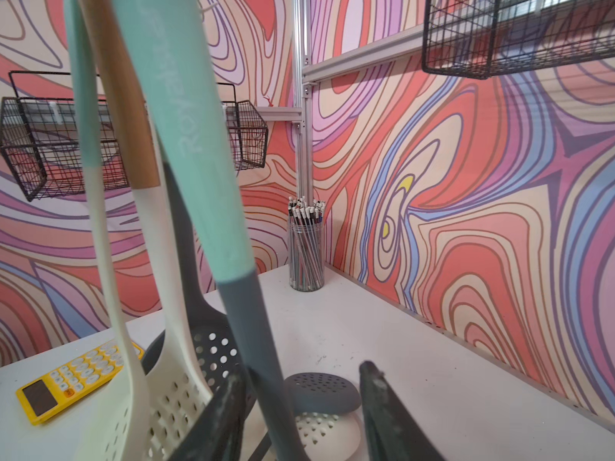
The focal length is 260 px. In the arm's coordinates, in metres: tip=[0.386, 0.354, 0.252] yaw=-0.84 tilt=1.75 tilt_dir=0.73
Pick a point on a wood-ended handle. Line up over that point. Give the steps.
Wood-ended handle: at (124, 95)
Going straight down, the gripper lands at: (301, 437)
Gap right in the image ~ -0.099 m
Gap up in the image ~ 0.081 m
Image right, in the arm's axes = (cos(yaw), sin(yaw)) = (cos(-0.84), sin(-0.84)) = (0.667, -0.745)
Image up, in the arm's axes = (-sin(yaw), cos(yaw)) = (0.745, 0.667)
Move = gap right * image right + gap up * image up = -0.099 * (0.667, -0.745) + 0.081 * (0.745, 0.667) = (-0.006, 0.128) m
Goal = tip + move = (0.386, 0.354) + (-0.006, 0.128) = (0.380, 0.482) m
Distance to move = sqrt((-0.006)**2 + 0.128**2) = 0.128 m
Lined up before moving (within 0.02 m)? 0.128 >= 0.02, so no
